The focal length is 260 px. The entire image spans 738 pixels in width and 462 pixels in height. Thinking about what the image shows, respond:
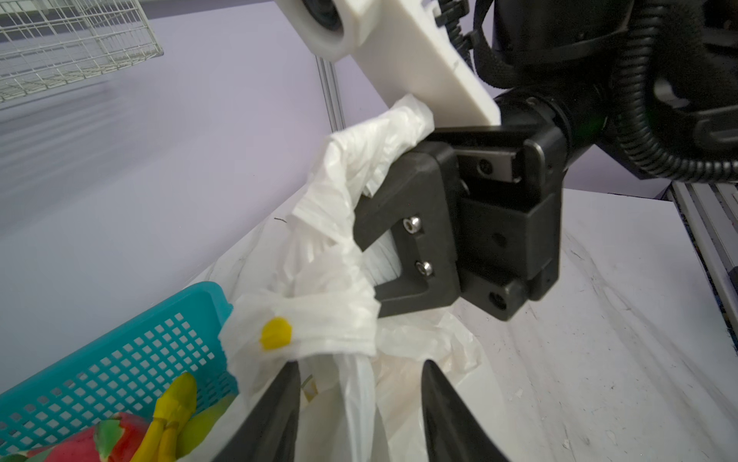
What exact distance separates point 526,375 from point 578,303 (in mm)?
125

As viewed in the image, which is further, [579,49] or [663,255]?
[663,255]

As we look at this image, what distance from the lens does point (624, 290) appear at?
0.336 meters

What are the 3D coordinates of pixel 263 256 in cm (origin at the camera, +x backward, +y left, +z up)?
(-49.5, 18.9, -5.1)

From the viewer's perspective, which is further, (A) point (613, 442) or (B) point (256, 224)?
(B) point (256, 224)

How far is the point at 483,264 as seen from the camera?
0.353 ft

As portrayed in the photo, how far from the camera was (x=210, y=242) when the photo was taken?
51.6cm

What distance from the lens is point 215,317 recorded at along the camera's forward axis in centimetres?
32.1

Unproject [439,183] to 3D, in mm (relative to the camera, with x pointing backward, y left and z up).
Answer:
(-95, -28, 15)

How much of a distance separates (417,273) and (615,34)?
0.397 ft

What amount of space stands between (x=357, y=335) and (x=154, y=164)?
492 millimetres

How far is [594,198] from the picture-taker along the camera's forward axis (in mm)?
473

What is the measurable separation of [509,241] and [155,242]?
0.527 meters

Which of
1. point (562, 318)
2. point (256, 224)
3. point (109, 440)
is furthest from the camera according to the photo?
point (256, 224)

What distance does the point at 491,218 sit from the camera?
0.094 meters

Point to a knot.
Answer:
(318, 328)

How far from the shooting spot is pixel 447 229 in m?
0.103

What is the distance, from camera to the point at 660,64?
10.3cm
